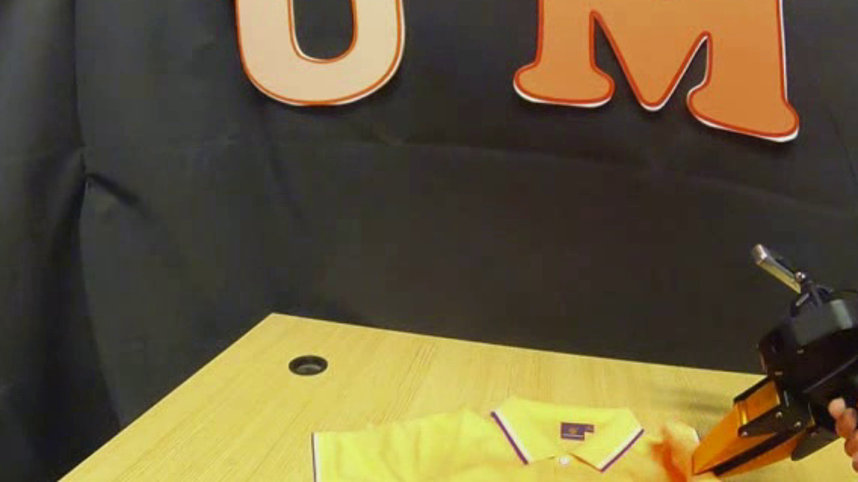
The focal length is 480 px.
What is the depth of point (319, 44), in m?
0.603
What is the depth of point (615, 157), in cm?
53.1
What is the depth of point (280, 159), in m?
0.720
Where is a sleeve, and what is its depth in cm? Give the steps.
Position in the image: (378, 460)
Edge pixels: (313, 481), (466, 458)
Apparent span = sqrt((466 - 313)^2 + (481 - 458)^2) = 155 px
Real span: about 15.9 cm
Depth = focal length * real span / apparent span = 480 * 15.9 / 155 = 49.2 cm
